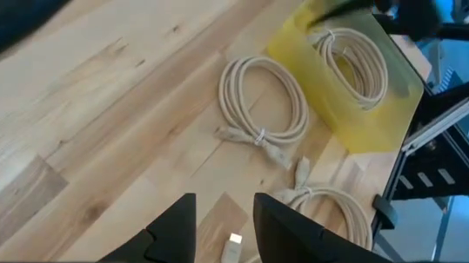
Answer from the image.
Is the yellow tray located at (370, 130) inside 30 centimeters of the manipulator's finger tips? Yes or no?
No
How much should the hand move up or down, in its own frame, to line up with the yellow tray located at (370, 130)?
4.8 centimeters down
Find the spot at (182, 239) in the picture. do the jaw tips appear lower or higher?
Higher
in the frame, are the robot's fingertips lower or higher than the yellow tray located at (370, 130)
Lower
